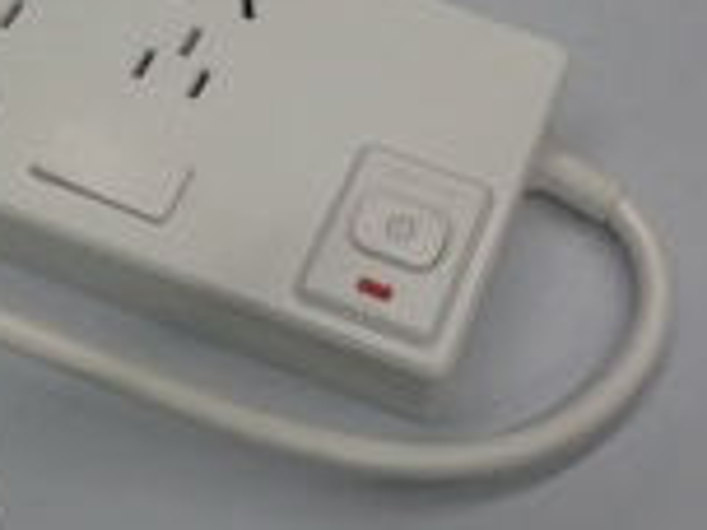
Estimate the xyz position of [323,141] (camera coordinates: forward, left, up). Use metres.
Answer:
(0.213, 0.006, 0.025)

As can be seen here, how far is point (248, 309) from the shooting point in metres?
0.20

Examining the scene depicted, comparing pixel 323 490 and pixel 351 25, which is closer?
pixel 323 490

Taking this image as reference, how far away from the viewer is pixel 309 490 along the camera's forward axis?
20.2cm

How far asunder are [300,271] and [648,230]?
0.262ft

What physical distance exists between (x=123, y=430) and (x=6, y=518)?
0.092 feet

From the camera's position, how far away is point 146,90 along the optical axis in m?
0.22

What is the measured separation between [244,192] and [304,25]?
1.76 inches

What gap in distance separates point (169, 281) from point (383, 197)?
45 mm

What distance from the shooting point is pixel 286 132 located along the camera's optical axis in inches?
8.42

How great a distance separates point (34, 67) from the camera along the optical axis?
0.717 feet

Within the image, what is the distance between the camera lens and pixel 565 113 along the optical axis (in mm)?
249

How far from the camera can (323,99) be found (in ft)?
0.72

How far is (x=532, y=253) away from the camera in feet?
0.75

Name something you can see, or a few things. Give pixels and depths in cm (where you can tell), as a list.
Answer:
- looping white cord (439, 457)
- power strip (44, 58): 22.0 cm

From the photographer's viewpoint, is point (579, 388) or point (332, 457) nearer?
point (332, 457)

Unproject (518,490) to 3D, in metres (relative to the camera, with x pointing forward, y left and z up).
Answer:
(0.202, -0.034, -0.046)
